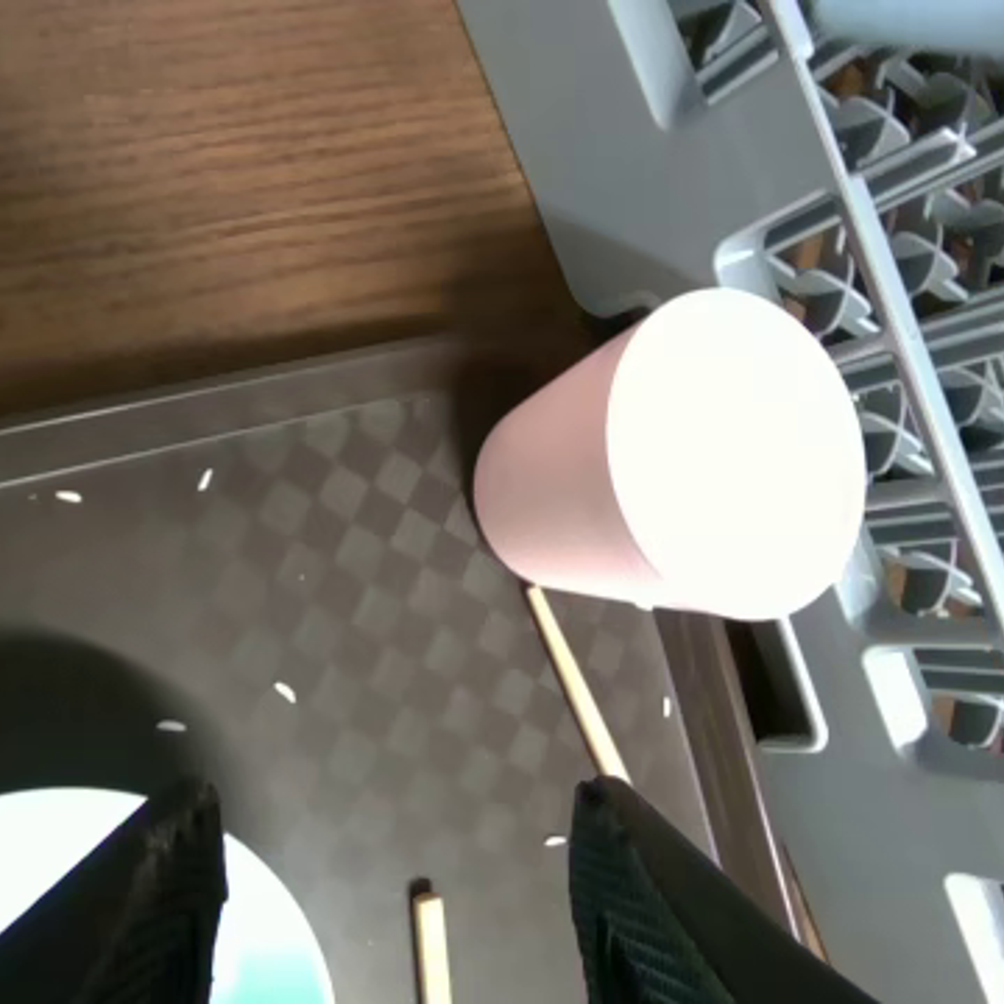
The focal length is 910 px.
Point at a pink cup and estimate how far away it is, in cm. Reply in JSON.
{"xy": [670, 472], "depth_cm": 20.0}
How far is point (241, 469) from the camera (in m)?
0.245
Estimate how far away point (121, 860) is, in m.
0.073
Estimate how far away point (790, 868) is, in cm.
30.7
